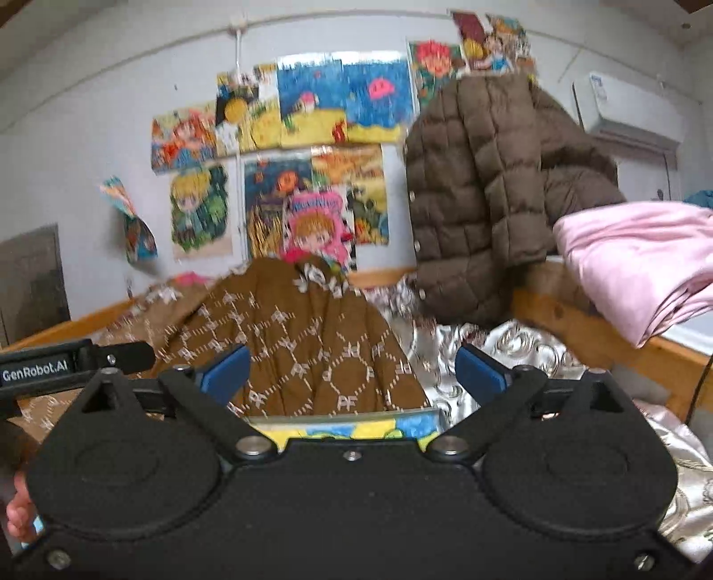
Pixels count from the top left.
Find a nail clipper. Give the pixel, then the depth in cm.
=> I don't see a nail clipper.
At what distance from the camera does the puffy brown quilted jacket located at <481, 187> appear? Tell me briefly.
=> 67.0 cm from the camera.
